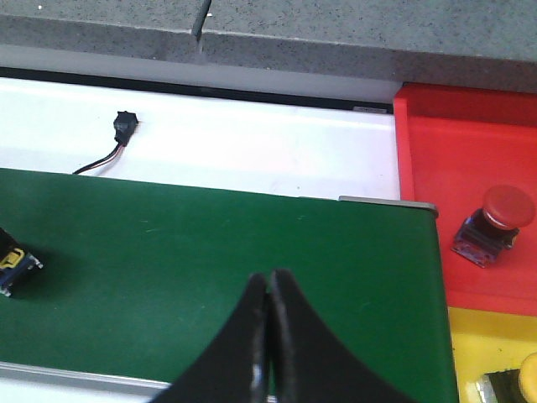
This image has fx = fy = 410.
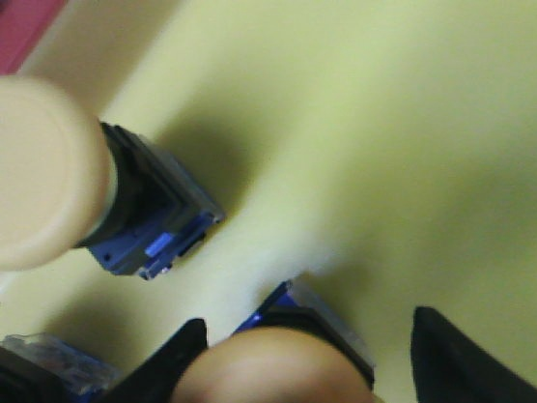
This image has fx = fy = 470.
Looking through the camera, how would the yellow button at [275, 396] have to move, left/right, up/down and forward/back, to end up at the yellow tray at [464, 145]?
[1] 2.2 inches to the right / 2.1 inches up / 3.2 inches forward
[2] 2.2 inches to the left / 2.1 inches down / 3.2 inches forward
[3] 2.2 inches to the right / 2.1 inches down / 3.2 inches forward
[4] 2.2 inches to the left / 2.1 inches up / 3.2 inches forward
[1] 2.2 inches to the right / 2.1 inches up / 3.2 inches forward
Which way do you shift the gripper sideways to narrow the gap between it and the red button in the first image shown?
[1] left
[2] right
[2] right
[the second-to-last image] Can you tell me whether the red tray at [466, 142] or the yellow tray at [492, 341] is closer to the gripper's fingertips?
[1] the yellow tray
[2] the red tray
[1] the yellow tray
